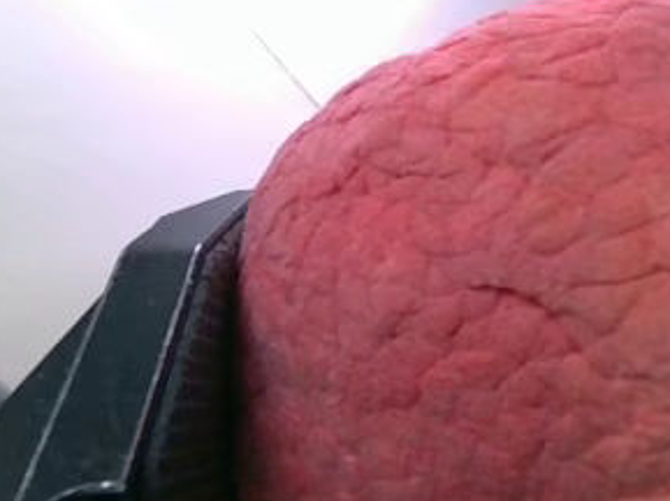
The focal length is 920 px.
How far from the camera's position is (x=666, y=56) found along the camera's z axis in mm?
69

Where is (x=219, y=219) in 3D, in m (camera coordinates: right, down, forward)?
(-0.010, -0.003, 0.083)

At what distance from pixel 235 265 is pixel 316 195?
11 mm

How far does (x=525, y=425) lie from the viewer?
0.064 meters

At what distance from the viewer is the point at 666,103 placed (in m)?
0.067

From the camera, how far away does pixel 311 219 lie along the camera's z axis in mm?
73

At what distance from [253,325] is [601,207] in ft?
0.096

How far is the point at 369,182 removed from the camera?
71 millimetres

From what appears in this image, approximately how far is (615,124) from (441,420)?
0.025 m

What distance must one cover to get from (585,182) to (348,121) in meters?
0.020

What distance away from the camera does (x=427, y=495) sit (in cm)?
6.7

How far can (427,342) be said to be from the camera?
0.218 ft

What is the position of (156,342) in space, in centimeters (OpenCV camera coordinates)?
(-1.3, 0.7, 6.8)

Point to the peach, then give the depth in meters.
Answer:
(541,328), 0.064 meters

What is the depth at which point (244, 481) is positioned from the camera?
0.077 meters
